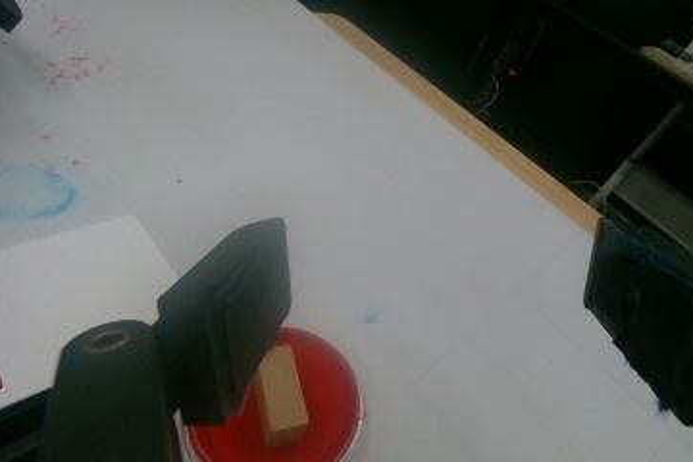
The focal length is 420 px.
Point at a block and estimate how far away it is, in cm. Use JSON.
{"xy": [282, 395], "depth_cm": 16.5}
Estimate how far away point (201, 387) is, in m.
0.07
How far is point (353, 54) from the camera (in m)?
0.52
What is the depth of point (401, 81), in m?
0.55
